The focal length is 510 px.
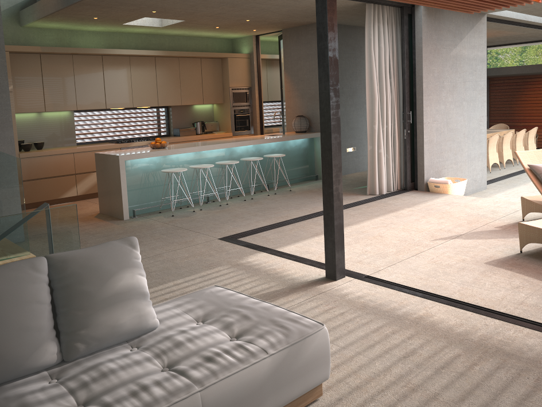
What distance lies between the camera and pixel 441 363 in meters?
3.01

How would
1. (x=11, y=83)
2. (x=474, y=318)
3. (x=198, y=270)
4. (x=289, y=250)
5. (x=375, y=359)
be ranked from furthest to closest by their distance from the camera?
(x=11, y=83) > (x=289, y=250) > (x=198, y=270) > (x=474, y=318) > (x=375, y=359)

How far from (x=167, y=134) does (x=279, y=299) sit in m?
7.14

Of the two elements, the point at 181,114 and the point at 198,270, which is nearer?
the point at 198,270

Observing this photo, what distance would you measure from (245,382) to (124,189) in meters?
5.17

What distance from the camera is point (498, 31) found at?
1182 centimetres

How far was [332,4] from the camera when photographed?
3.97 metres

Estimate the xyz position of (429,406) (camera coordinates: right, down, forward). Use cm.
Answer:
(79, 100, 263)

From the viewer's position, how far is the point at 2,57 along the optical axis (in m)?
5.76

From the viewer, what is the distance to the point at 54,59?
829 cm

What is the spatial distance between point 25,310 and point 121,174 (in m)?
4.83

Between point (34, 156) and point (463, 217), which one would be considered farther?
point (34, 156)

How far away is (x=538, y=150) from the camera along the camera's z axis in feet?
20.2

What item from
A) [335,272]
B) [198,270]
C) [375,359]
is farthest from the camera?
[198,270]

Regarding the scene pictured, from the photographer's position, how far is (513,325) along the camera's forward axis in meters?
3.42

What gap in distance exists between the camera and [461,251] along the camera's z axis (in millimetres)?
5066

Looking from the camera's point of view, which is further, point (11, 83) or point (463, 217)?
point (11, 83)

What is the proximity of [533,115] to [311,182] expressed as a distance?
43.5ft

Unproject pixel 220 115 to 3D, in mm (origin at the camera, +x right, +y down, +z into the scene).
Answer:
(-1094, -1898, 10859)

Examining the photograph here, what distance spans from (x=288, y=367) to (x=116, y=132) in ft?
26.9

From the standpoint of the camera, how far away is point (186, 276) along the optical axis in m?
4.69

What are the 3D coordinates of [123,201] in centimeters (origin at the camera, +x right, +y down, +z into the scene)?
(-203, -4, 701)

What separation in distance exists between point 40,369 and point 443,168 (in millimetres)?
7383
